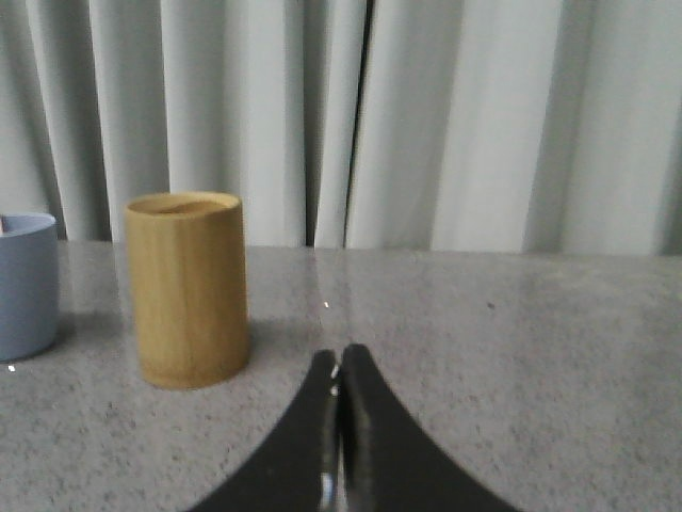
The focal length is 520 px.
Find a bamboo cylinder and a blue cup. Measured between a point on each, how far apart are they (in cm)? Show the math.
Bamboo cylinder: at (185, 237), depth ~ 33.8 cm
Blue cup: at (29, 267), depth ~ 38.9 cm
Difference in the image plane ~ 13.0 cm
Depth difference = 38.9 - 33.8 = 5.1 cm
Distance = sqrt(difference in the image plane**2 + depth difference**2) = sqrt(13.0**2 + 5.1**2) = 14.0 cm
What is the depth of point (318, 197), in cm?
70.6
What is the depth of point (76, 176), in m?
0.72
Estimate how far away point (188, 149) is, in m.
0.69
